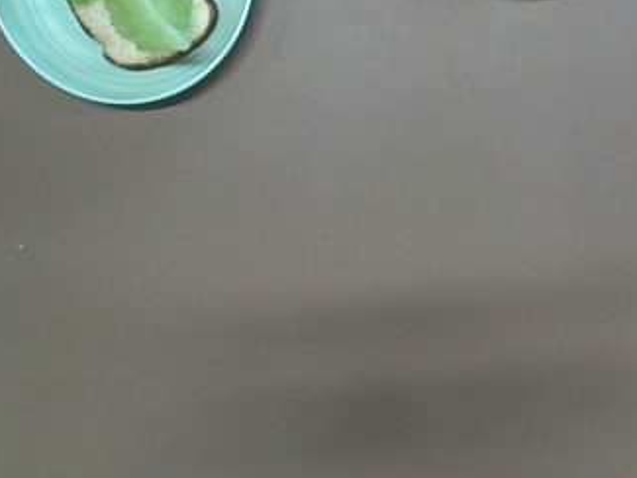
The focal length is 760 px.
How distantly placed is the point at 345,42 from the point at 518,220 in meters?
0.190

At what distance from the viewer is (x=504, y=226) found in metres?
0.578

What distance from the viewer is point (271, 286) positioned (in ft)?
2.019

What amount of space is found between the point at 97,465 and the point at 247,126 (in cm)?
30.8

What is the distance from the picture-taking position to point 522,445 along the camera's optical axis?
601 millimetres

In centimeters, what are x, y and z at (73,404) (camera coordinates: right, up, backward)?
(-19.7, -13.5, -65.8)

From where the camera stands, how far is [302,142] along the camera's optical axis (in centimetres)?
59.4

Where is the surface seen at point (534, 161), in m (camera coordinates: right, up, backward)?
(0.166, 0.060, -0.567)

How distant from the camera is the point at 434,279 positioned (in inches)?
23.36

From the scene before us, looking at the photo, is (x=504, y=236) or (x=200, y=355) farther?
(x=200, y=355)

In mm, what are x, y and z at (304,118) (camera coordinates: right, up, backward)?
(-9, 93, -592)

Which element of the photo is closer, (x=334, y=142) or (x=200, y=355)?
(x=334, y=142)

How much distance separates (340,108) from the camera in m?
0.586

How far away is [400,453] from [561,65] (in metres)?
0.334

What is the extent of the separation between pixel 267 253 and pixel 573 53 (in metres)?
0.283

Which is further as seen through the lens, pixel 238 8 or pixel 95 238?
pixel 95 238

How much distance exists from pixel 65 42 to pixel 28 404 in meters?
0.295

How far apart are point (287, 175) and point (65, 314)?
21.4cm

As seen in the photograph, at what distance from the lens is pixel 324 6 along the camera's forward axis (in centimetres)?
57.7

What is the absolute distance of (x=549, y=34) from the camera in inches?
21.72

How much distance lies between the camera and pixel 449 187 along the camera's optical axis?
581 millimetres

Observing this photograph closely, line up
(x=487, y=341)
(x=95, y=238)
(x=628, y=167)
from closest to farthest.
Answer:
(x=628, y=167)
(x=487, y=341)
(x=95, y=238)

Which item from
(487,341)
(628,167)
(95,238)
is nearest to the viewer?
(628,167)
